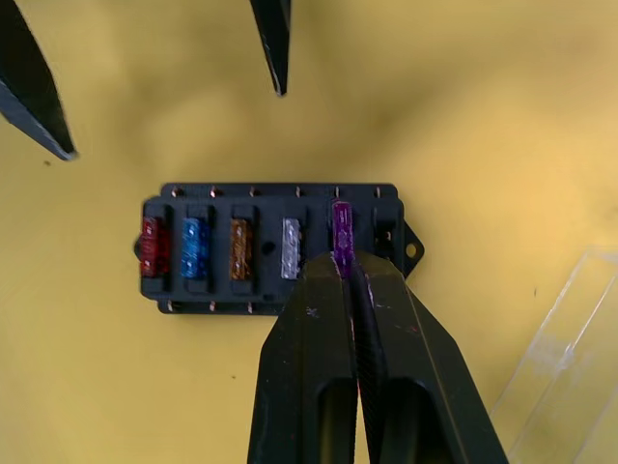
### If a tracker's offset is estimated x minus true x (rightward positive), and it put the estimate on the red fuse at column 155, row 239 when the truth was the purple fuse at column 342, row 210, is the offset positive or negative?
negative

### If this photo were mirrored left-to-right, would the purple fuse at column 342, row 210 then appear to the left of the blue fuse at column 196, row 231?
yes

